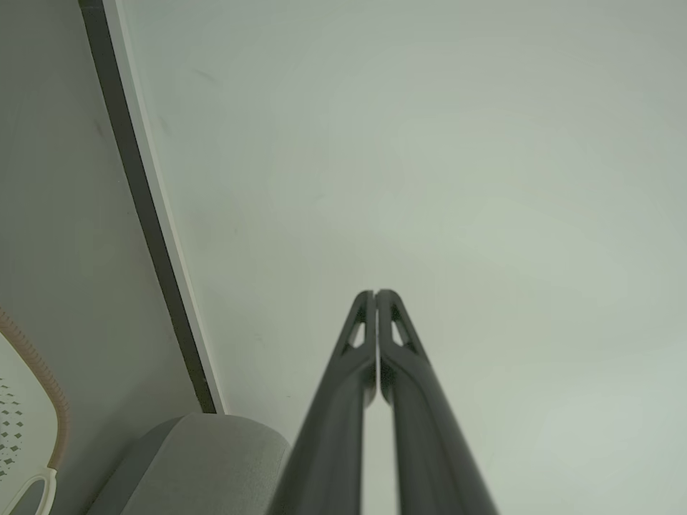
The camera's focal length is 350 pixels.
> In terms of distance to the camera, which is greater: the spot at (260, 307) or the spot at (119, 239)?
The spot at (260, 307)
> If you measured from the camera, how much farther would the spot at (562, 305) be than the spot at (104, 55)? A rough figure will do. Spell it out.
Five inches
> Depth to the spot at (160, 410), please. A rough figure will do. Spell it out.
Thirty-two inches
> The spot at (23, 41) or the spot at (632, 375): which one is farther away from the camera?
The spot at (632, 375)
> How far is the spot at (104, 55) to the spot at (632, 375)? A rough figure will do. Spell it out.
Fifty-one inches
